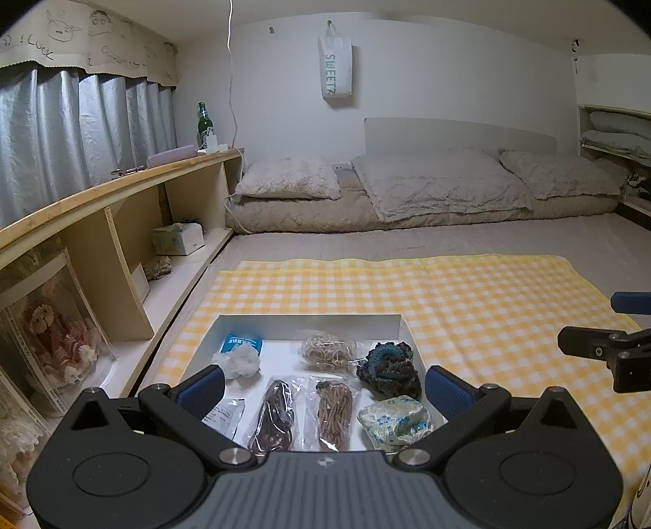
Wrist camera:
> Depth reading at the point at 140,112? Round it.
33 inches from the camera.
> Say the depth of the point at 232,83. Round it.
The camera is 42 inches from the point at 232,83.
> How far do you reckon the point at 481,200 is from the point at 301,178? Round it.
~27 inches
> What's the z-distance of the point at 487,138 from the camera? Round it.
48 inches, roughly.
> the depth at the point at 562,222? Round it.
I'd estimate 39 inches.
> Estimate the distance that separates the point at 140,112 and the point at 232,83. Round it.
Roughly 18 inches.
